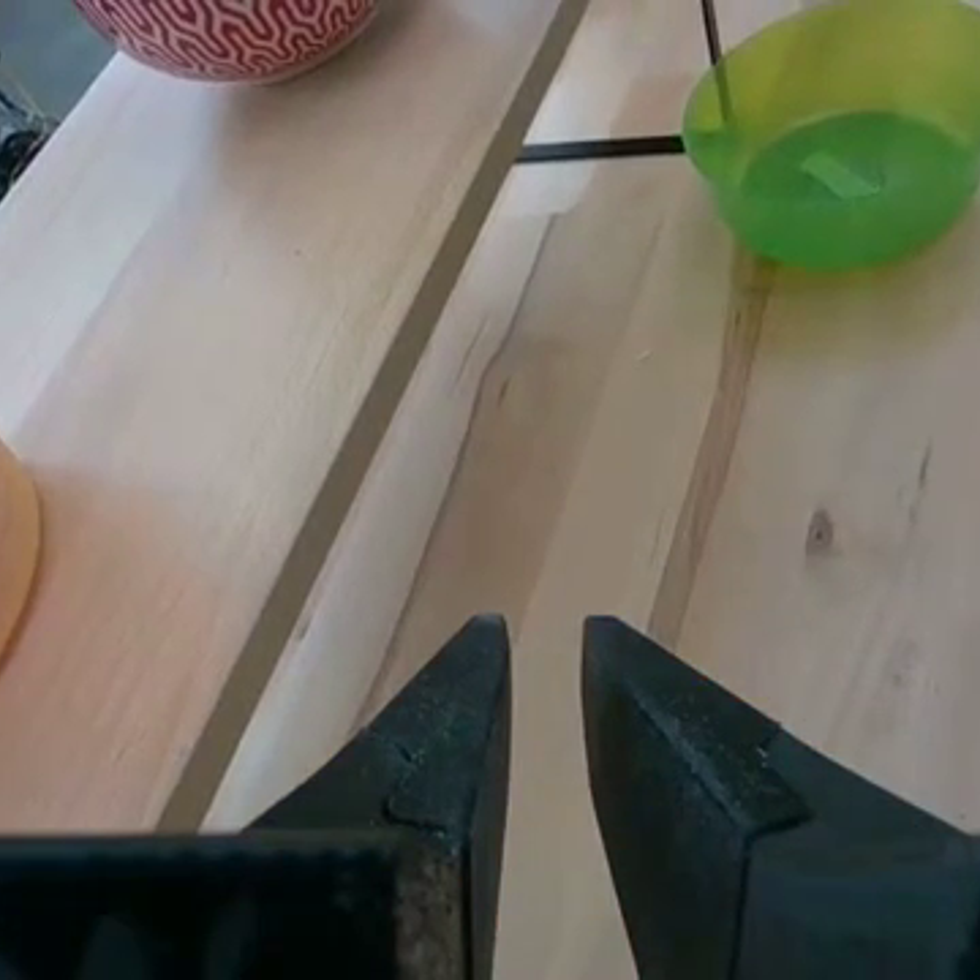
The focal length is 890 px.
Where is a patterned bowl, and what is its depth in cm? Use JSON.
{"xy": [259, 53], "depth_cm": 25.1}
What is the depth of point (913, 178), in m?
0.353
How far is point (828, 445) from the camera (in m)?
0.309
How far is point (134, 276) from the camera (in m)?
0.255
